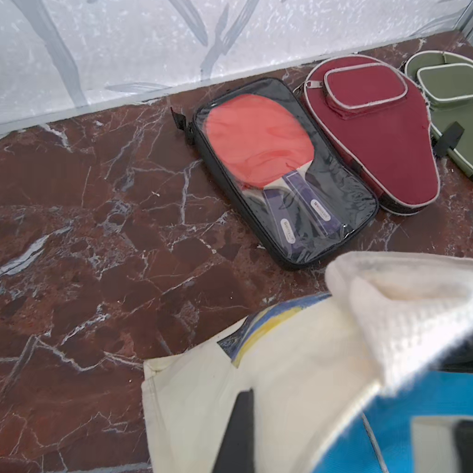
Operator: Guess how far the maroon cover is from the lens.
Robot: 490 mm
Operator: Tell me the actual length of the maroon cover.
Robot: 278 mm
